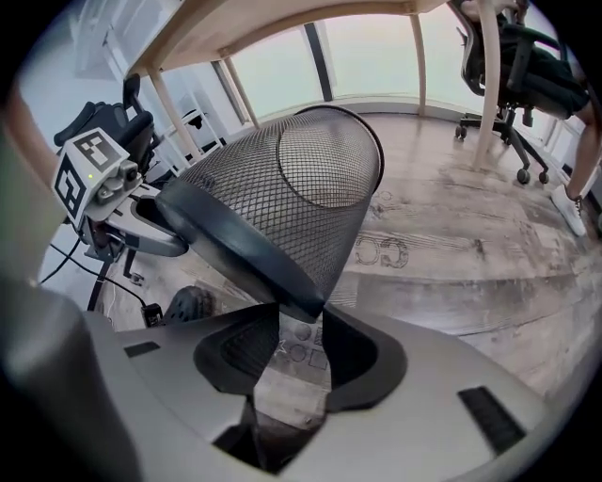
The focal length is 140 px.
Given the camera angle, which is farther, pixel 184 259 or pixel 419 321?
pixel 184 259

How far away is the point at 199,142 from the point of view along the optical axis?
1211mm

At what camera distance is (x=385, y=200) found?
333mm

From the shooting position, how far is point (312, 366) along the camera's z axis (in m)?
0.190

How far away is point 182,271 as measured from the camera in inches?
15.64

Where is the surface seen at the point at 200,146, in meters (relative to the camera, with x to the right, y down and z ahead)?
(-1.161, -1.044, 1.253)

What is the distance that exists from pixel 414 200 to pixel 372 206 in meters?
0.119

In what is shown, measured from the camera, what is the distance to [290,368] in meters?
0.196

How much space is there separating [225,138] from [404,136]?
1.506 m

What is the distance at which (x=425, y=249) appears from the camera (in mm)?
241

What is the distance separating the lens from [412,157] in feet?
1.304

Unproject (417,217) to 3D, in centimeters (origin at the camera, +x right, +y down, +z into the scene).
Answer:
(27.2, -4.7, 28.2)

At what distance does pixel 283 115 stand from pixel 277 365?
1420mm

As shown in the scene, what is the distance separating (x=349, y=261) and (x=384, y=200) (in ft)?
0.643

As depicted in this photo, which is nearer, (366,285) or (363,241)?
(366,285)

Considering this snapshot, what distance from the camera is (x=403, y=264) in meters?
0.242

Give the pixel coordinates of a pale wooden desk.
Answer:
(280,26)

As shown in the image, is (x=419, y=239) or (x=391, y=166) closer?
(x=419, y=239)
